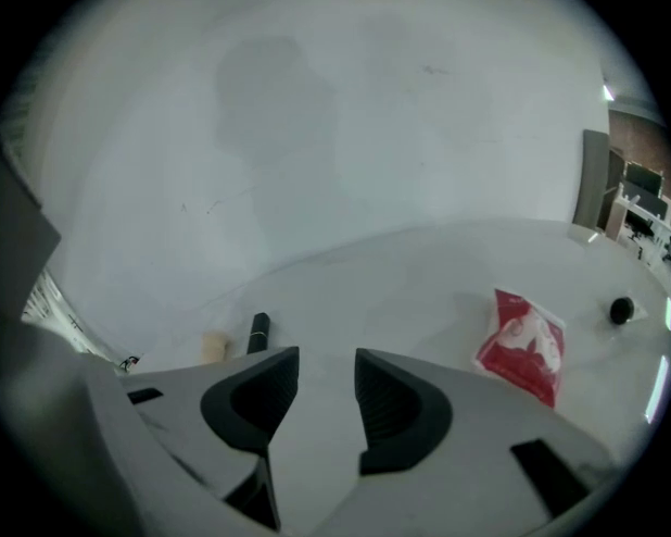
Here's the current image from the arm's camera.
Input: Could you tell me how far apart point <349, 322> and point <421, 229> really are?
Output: Around 25.1 centimeters
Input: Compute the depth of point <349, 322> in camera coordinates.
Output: Around 19.6 centimeters
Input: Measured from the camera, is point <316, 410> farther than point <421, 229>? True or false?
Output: False
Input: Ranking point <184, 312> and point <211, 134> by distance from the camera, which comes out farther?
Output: Point <184, 312>
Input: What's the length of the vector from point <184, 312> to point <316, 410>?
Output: Around 59.2 centimeters
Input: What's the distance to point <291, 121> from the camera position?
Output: Around 21.7 centimeters
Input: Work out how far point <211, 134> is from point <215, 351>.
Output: Around 37.4 centimeters
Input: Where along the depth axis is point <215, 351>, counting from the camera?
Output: Around 18.1 centimeters
